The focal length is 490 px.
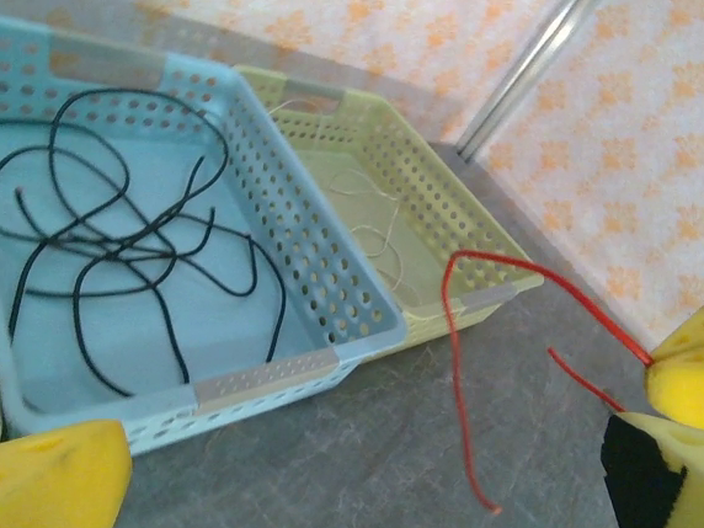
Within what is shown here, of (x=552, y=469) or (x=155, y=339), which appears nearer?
(x=155, y=339)

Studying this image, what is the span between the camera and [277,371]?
0.768ft

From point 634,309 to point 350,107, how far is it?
1.642 ft

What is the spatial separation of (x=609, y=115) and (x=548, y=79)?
0.117 meters

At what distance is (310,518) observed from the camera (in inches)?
11.03

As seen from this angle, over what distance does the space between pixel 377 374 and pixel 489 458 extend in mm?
111

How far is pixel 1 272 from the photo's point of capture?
0.928 feet

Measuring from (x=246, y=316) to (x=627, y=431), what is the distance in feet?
0.971

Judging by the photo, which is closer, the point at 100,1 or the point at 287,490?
the point at 287,490

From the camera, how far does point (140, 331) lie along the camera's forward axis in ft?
0.998

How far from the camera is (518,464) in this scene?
1.284 ft

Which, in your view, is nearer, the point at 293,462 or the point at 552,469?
the point at 293,462

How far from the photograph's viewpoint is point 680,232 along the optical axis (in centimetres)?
64.3

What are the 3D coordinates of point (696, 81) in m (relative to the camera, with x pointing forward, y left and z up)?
(0.616, -0.449, 0.238)

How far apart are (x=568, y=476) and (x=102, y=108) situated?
19.36 inches

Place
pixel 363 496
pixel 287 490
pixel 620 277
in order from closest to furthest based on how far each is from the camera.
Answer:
pixel 287 490, pixel 363 496, pixel 620 277

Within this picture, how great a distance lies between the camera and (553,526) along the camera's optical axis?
1.194ft

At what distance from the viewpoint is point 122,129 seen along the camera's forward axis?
408mm

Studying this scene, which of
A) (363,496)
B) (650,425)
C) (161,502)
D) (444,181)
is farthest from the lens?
(444,181)

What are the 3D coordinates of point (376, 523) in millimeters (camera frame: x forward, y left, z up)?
(297, -15, -160)

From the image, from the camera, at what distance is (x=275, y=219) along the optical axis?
0.393 m

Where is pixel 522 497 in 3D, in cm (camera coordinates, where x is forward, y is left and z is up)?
(37.0, -13.2, -18.1)

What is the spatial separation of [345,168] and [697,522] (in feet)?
1.764
